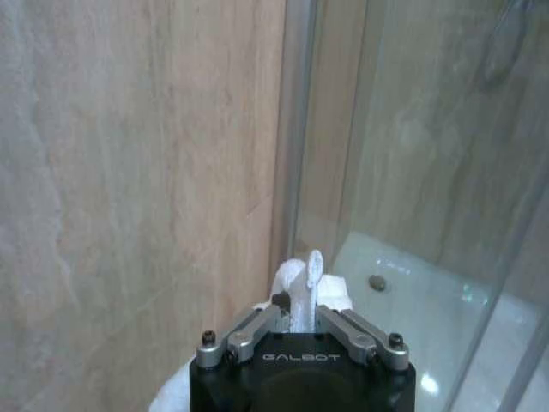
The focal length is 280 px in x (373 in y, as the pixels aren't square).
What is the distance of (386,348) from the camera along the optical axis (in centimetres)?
11.7

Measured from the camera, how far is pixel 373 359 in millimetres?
118

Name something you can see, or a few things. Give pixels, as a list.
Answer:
- towel [308,275]
